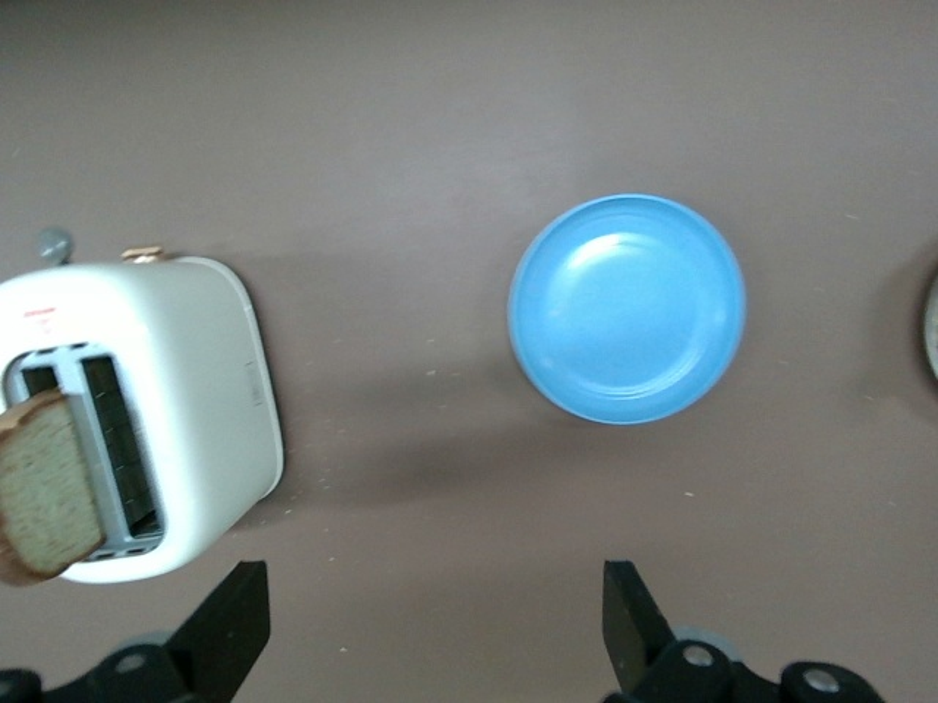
Question: Give the along-axis distance from the fingertip plane to the bread slice at pixel column 50, row 523. In cm, please. A rough figure will do. Leave out the unit.
Answer: 18

Question: What would it take, sideways and vertically, for the arm to point at the toaster at pixel column 148, row 340 in cm? A rough figure will do. Leave out the unit. Count right and up as positive.
Answer: [-20, 6]

Question: Could you work out how far sideways the hand has to go to line up with the bread slice at pixel column 50, row 523 in cm? A rough figure will do. Leave out the unit. Count right as positive.
Answer: -25

Question: How far must the arm move sideways so the gripper is aligned with the blue plate at pixel column 626, row 306 in cm? A rough figure will do. Leave out the unit. Positive means right.
Answer: 14

Question: Along the approach direction, how far is the blue plate at pixel column 626, row 306 past the fingertips in cm? A rough figure will do. Leave out the unit.
Answer: 34

Question: how far is the toaster at pixel column 148, row 340 in front of gripper along the direction its pointing
In cm, please. A rough figure will do. Leave out the unit.
Answer: 21

